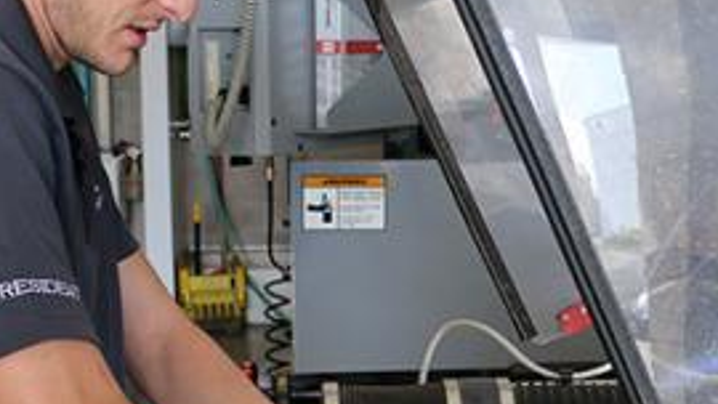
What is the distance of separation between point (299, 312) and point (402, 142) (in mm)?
343

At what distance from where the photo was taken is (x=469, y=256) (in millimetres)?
2271

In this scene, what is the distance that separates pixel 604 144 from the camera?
738 mm

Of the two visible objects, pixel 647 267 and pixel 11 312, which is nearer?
pixel 647 267

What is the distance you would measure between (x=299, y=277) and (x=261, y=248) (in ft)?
11.3

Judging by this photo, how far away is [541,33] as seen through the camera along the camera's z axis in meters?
0.74

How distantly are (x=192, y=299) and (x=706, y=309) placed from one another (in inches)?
177

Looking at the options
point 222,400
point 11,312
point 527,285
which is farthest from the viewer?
point 222,400

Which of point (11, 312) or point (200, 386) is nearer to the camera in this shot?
point (11, 312)

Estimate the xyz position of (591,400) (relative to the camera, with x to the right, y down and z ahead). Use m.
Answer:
(0.17, 0.14, 0.98)

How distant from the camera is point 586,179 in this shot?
73 centimetres

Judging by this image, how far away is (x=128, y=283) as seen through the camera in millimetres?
1334

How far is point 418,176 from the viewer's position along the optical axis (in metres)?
2.22

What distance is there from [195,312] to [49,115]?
4249mm

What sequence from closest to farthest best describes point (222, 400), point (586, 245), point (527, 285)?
point (586, 245), point (527, 285), point (222, 400)

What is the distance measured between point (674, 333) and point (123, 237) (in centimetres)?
65

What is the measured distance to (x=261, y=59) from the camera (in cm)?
226

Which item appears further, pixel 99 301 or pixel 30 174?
pixel 99 301

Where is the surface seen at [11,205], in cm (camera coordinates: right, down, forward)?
(-22, 0, 89)

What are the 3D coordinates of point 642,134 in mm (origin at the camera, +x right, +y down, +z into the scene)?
(156, -38, 750)

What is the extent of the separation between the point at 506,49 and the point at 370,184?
1504mm

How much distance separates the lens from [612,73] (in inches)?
29.7

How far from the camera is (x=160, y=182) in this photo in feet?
16.0
